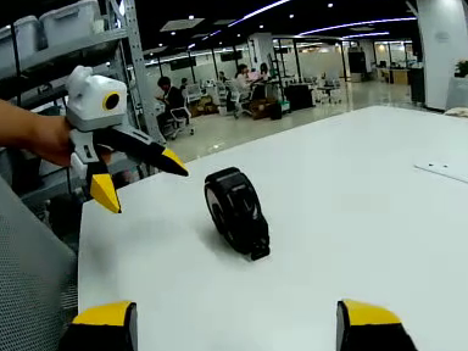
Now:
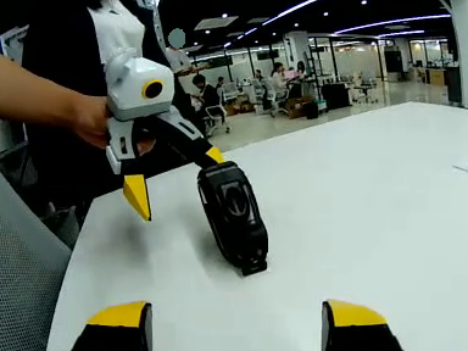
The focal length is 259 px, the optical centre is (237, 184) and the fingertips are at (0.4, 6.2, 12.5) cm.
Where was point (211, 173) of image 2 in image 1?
[221, 178]
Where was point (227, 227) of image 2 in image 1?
[237, 221]
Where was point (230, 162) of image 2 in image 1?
[234, 168]
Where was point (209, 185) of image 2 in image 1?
[219, 188]
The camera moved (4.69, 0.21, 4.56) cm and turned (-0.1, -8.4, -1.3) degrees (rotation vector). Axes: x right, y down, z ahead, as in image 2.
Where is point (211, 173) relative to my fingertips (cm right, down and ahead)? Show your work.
Same point in image 1: (221, 178)
Lens distortion: small
Corrected for the turn = (221, 178) rotated by (0.1, 8.4, 1.3) degrees = (259, 178)
Parallax in x = 259 - 211 = 48 px
Pixels from centre = 259 - 237 = 22 px
Depth = (focal length · move right - pixels from centre · move ahead) / parallax = (259 · 4.69 - 22 · 4.56) / 48 = (1214.71 - 100.32) / 48 = 1114.39 / 48 = 23.2 cm
Right of the camera = (x - centre x) · depth / focal length = (211 - 237) · 23.2 / 259 = -2.3 cm
Down from the camera = (y - centre y) · depth / focal length = (173 - 184) · 23.2 / 259 = -1.0 cm
From the fingertips = (right, down, depth) - fingertips = (-2.3, -1.0, 23.2) - (0.4, 6.2, 12.5) = (-2.7, -7.2, 10.7) cm
Is that point where the fingertips would close? no
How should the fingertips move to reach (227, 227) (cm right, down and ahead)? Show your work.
Same point in image 1: (237, 221)
Lens distortion: small
Corrected for the turn = (237, 221) rotated by (0.1, 8.4, 1.3) degrees = (274, 221)
Parallax in x = 274 - 227 = 47 px
Pixels from centre = 274 - 237 = 37 px
Depth = (focal length · move right - pixels from centre · move ahead) / parallax = (259 · 4.69 - 37 · 4.56) / 47 = (1214.71 - 168.72) / 47 = 1045.99 / 47 = 22.3 cm
Right of the camera = (x - centre x) · depth / focal length = (227 - 237) · 22.3 / 259 = -0.9 cm
Down from the camera = (y - centre y) · depth / focal length = (227 - 184) · 22.3 / 259 = 3.7 cm
From the fingertips = (right, down, depth) - fingertips = (-0.9, 3.7, 22.3) - (0.4, 6.2, 12.5) = (-1.3, -2.5, 9.8) cm
Is that point where the fingertips would close? no
